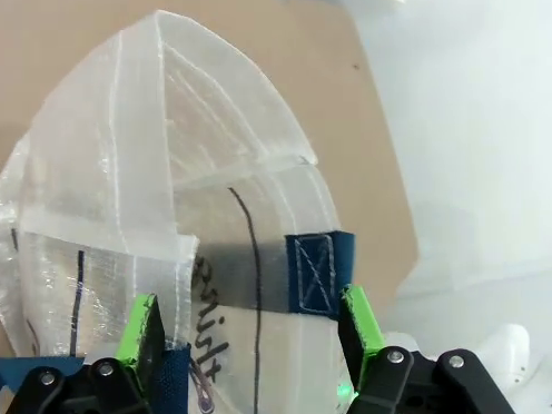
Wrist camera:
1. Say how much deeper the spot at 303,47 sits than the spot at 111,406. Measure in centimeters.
57.5 centimeters
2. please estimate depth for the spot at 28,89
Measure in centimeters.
30.6 centimeters
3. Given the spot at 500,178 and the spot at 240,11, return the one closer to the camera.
the spot at 240,11
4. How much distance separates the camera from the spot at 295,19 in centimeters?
65.6 centimeters
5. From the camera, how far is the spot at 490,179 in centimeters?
128.5 centimeters
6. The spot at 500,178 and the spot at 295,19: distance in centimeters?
99.3 centimeters
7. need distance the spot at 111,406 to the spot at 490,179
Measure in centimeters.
145.1 centimeters
